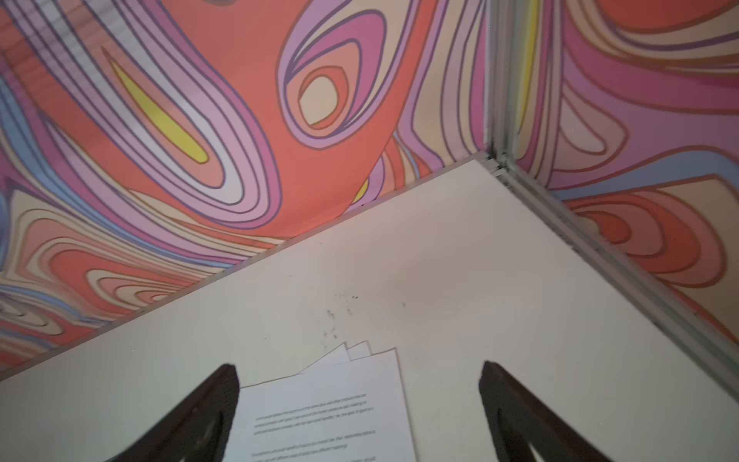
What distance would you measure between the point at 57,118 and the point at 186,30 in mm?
197

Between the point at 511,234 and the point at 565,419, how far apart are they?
185mm

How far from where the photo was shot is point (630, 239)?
0.980 ft

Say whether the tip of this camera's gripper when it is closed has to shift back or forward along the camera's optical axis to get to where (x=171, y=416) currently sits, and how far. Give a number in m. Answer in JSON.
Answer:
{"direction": "back", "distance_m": 0.024}

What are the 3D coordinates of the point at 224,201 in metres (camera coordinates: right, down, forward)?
(-0.217, -0.044, 0.430)

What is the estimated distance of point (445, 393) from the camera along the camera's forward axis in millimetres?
256

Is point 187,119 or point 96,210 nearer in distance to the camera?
point 187,119

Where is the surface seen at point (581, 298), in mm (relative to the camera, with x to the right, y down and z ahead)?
(230, 65, 263)

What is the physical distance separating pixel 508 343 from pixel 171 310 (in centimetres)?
53.6

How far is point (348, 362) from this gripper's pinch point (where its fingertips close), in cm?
23.3

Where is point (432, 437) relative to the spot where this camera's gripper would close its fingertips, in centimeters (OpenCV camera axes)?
(7.2, 12.9, 14.5)

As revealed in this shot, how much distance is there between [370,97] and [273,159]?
169 millimetres

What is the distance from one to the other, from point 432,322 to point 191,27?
41.6cm

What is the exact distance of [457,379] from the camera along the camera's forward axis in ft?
0.853

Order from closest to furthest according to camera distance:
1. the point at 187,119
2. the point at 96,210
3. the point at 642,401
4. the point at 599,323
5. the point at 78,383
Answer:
the point at 642,401 → the point at 599,323 → the point at 187,119 → the point at 96,210 → the point at 78,383

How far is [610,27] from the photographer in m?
0.242

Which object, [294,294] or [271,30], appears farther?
[294,294]

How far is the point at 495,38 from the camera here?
1.145 ft

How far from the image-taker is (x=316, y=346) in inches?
13.12

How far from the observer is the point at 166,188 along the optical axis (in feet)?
1.312

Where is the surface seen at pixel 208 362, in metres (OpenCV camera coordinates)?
(-0.214, 0.179, 0.376)

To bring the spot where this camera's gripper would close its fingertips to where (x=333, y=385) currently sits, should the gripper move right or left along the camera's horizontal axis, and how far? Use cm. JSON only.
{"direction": "left", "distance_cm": 2.5}

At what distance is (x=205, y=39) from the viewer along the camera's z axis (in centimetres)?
29.9

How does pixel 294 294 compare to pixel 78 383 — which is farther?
pixel 78 383

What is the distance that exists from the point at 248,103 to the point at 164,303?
0.400 meters

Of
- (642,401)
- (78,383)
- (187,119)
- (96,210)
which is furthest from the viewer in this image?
(78,383)

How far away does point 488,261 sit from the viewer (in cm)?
32.2
